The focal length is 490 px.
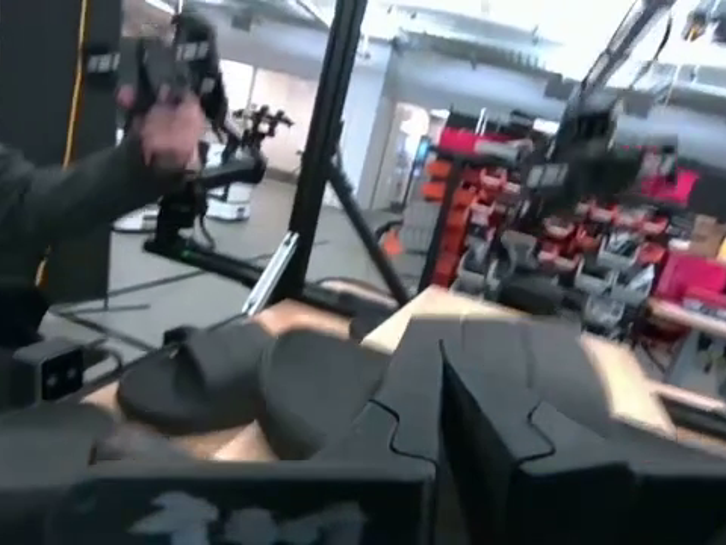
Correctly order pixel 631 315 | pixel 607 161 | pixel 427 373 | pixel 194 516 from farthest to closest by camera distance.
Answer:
pixel 631 315 > pixel 607 161 > pixel 427 373 > pixel 194 516

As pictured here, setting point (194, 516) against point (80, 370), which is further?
point (80, 370)

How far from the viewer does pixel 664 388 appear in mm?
773

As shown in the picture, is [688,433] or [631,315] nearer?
[688,433]

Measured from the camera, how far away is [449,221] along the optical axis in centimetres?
246.2

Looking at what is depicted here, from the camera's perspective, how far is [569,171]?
0.551 m

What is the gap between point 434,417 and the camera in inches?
2.66

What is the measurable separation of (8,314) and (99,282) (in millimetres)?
1622

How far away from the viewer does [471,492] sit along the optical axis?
3.01 inches

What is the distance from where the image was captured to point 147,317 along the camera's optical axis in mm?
2529

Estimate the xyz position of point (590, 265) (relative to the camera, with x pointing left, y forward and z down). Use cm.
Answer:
(-96.9, 201.0, -2.9)

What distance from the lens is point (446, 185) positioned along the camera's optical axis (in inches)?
98.22

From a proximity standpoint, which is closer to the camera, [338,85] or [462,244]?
[338,85]

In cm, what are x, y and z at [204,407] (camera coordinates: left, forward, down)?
(13.2, 41.5, 11.4)

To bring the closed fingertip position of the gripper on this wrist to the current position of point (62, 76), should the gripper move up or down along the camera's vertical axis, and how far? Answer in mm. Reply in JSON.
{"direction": "up", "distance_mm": 750}

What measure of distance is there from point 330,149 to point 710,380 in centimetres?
268.9

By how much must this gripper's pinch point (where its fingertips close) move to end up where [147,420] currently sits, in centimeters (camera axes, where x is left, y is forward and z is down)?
(18.9, 29.0, 10.0)

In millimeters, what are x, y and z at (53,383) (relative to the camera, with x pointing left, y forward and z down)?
(244, 396, 88)

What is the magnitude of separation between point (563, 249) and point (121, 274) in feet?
8.211

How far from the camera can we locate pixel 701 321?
6.071 feet

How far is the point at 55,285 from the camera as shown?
86.50 inches

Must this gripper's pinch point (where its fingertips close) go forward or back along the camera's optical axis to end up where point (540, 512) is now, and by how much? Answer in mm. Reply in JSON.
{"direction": "back", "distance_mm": 58}

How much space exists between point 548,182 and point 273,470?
1.950 feet

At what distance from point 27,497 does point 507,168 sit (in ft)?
6.979

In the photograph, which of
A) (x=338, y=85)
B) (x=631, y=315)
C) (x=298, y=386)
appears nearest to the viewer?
(x=298, y=386)

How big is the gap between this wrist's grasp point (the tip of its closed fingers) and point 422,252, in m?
2.549

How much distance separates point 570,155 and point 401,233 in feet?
7.393
